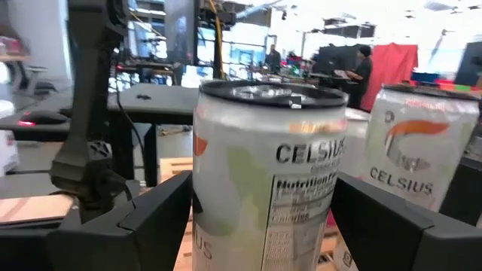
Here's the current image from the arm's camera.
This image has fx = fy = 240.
(1) In the gripper's own frame, what's the up/down move from the current aim to the tall can located at (269, 125)?
Solution: up: 35 millimetres
(2) How far does the tall can located at (269, 125) lie from the point of view of this shot?
Solution: 69 millimetres
